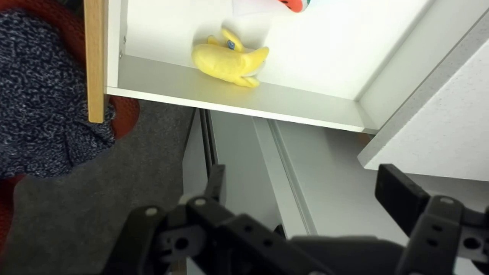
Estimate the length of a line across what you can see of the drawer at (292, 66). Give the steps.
Actual span: about 50.4 cm
Edge pixels: (87, 66), (434, 66)
Apparent span = 434 - 87 = 347 px
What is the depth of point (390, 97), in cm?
51.0
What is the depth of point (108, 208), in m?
1.939
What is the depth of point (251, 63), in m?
0.444
